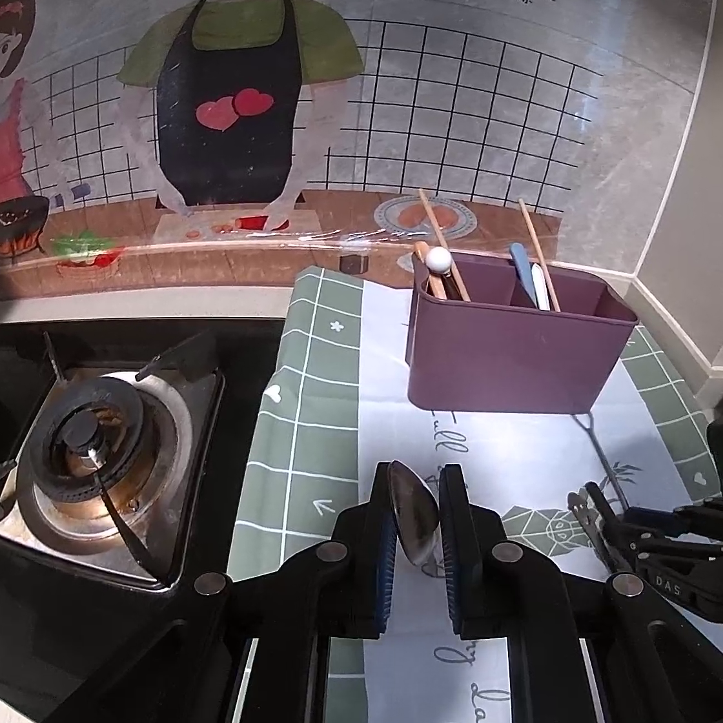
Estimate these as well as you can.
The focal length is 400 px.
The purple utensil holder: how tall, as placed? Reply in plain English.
As it sits, the purple utensil holder is 10.7 cm tall.
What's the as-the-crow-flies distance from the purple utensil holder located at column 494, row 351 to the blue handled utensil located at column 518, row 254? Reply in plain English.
The purple utensil holder located at column 494, row 351 and the blue handled utensil located at column 518, row 254 are 9.8 cm apart.
